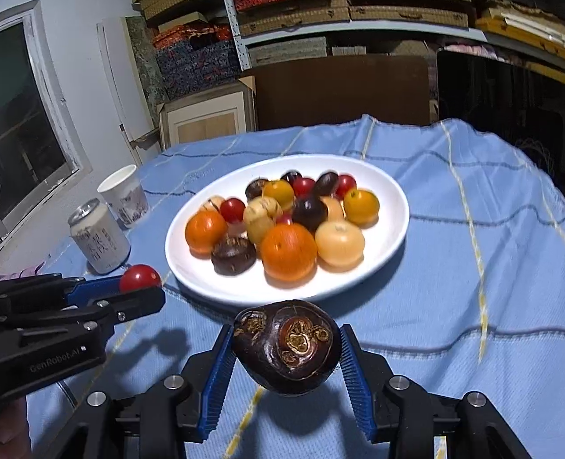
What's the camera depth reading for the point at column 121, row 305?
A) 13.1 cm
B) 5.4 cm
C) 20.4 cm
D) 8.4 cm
A
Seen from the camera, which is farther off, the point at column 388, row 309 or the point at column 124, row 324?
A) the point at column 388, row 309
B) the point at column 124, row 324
B
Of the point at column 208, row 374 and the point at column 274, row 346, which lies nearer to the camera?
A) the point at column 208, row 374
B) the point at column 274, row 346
A
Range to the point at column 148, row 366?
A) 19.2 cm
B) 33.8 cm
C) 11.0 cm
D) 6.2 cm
A
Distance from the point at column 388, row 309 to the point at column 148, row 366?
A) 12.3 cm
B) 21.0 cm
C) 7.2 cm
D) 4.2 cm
B
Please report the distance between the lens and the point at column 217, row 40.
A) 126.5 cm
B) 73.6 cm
A
